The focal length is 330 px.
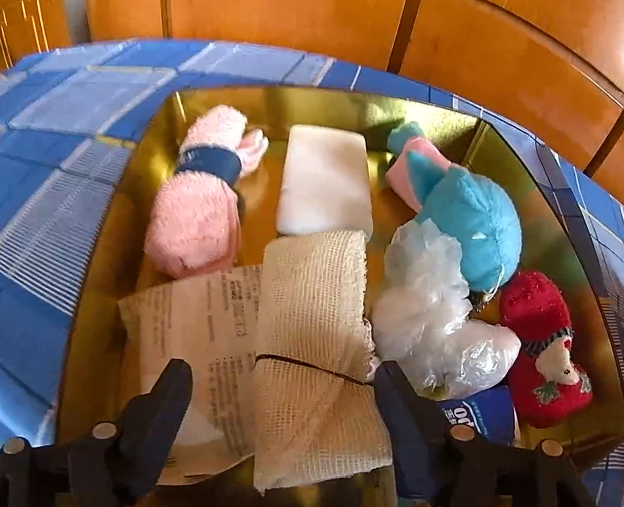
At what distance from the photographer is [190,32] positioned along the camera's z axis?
17.71 inches

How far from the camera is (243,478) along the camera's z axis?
4.76 inches

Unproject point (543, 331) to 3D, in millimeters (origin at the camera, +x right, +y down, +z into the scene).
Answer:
(131, 41, 149)

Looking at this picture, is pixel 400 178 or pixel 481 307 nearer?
pixel 481 307

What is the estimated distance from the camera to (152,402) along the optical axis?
0.08 metres

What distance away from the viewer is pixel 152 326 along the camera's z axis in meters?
0.14

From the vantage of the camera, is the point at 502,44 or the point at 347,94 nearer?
the point at 347,94

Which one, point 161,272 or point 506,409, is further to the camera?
point 161,272

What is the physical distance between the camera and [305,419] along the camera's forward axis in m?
0.10

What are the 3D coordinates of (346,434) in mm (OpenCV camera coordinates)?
(13, 60, 99)

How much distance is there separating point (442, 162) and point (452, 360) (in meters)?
0.14

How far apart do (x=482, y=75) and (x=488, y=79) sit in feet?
0.04

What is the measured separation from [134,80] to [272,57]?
180 millimetres

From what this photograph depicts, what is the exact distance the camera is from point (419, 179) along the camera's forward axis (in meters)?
0.19

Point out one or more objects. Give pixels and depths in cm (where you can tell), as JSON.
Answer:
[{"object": "printed paper sheet", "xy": [198, 326], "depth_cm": 13.9}, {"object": "cream gauze roll", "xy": [311, 331], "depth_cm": 12.4}, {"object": "gold-lined box", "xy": [96, 310], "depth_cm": 12.1}, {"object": "clear plastic bag", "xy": [436, 326]}, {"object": "pink fluffy roll", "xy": [198, 206], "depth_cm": 16.5}, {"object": "red sock", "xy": [544, 359], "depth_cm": 14.0}]

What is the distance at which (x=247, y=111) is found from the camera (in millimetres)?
246

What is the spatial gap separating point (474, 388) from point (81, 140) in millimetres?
360

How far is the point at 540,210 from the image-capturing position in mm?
203
